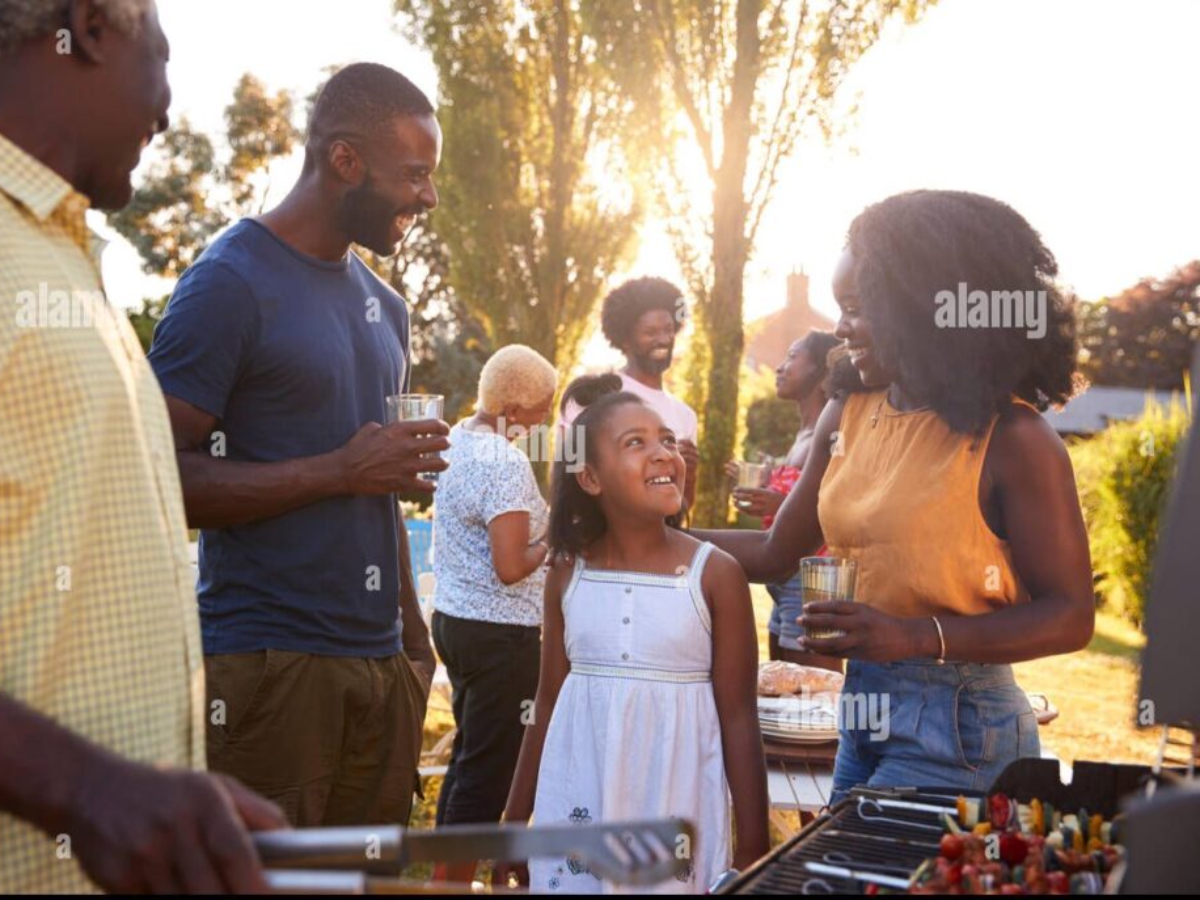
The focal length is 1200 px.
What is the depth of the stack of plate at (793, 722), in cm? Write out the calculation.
Endpoints: (759, 721), (838, 719)
Real size ≈ 26.1 cm
Size in the image = √((838 − 759)² + (721 − 719)²) = 79 px
Distance from the camera = focal length × real size / size in the image = 1200 × 26.1 / 79 = 396.5 cm
